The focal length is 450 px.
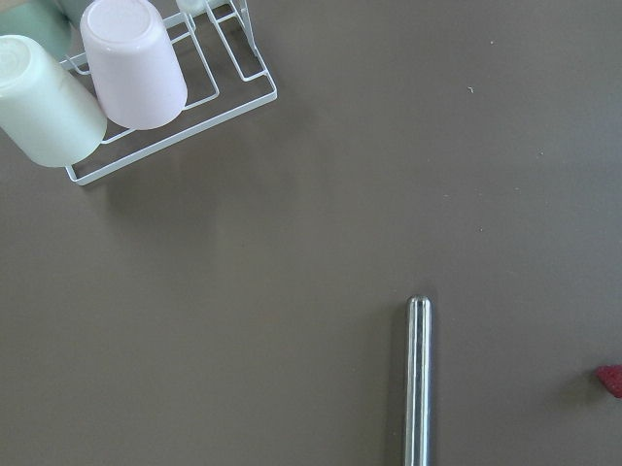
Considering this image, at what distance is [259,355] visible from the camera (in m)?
0.433

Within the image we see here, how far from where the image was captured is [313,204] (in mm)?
462

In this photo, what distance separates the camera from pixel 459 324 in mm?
441

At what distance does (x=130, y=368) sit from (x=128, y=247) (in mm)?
118

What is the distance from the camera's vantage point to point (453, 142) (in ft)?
1.561

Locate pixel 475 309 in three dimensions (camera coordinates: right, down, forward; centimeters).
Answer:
(16.1, 7.2, 44.4)

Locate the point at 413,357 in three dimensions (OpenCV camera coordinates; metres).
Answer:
(0.096, 0.114, 0.423)

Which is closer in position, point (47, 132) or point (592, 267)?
point (47, 132)

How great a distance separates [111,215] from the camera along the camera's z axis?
0.458 metres

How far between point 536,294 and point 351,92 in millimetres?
281

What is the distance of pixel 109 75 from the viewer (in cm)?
33.9

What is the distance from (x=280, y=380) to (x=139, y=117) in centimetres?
26.6

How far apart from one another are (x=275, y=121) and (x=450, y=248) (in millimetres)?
223

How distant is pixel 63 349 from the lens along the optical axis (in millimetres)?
432

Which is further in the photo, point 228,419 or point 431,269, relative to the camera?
point 431,269

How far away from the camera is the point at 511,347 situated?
1.436 ft

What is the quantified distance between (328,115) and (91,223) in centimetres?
26.8

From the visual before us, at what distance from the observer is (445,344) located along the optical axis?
43.7 centimetres

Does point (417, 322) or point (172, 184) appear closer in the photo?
point (417, 322)

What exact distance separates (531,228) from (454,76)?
18.2 cm

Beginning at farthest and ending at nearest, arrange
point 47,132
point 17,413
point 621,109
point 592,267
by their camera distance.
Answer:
1. point 621,109
2. point 592,267
3. point 17,413
4. point 47,132

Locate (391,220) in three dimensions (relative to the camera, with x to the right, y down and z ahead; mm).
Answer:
(81, -15, 460)

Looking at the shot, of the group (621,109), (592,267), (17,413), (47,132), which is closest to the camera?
(47,132)
